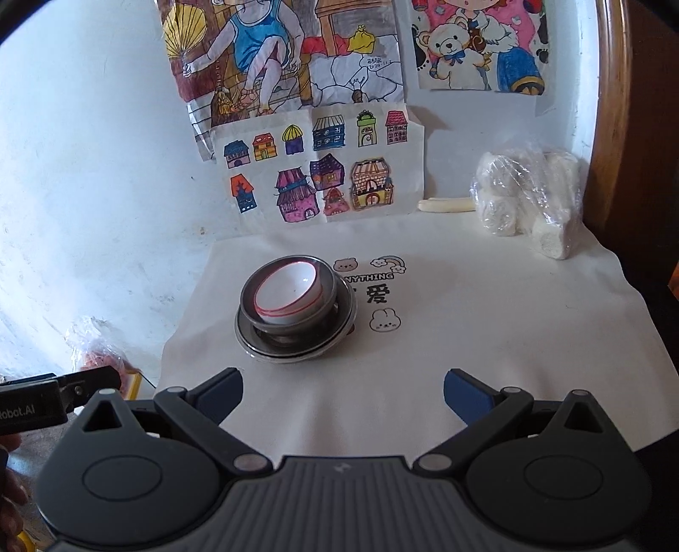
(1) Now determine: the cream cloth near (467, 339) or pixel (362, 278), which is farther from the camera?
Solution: Probably pixel (362, 278).
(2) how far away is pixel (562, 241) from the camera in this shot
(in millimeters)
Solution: Close to 399 millimeters.
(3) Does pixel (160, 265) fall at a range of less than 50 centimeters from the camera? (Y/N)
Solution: N
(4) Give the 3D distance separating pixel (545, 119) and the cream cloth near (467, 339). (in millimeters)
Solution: 473 millimeters
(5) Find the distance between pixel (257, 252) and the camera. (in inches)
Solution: Around 22.6 inches.
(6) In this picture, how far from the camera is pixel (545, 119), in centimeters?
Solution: 44.7 centimeters or so.
